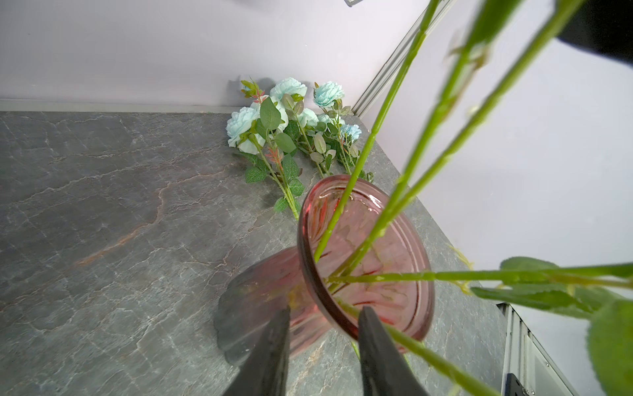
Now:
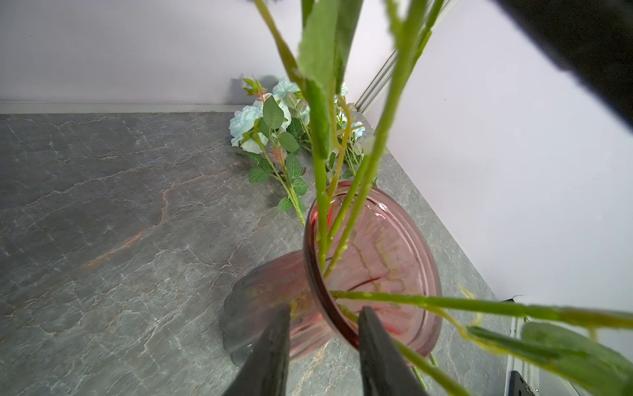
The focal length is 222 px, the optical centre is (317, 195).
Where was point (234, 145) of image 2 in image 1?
[231, 145]
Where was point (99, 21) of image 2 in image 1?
[98, 22]
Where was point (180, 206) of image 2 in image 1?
[176, 205]
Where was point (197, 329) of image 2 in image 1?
[191, 328]
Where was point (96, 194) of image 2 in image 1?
[91, 192]
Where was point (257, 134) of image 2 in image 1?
[254, 135]
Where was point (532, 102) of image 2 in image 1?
[525, 107]
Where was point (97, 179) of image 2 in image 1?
[92, 176]
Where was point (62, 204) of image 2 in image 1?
[56, 201]
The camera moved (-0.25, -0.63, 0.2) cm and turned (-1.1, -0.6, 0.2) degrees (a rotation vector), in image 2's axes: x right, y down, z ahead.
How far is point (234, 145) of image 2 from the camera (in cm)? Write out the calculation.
In image 1: (231, 145)
Lens distortion: small
Corrected for the turn = (231, 145) rotated by (1.1, 0.6, -0.2) degrees = (233, 141)
Disparity in y = 141 − 145 = -4 px, too small to triangulate
Depth ≈ 38.7 cm
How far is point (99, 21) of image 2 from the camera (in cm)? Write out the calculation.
In image 1: (98, 22)
Lens distortion: small, but non-square pixels can throw off triangulation
Depth ≈ 27.0 cm
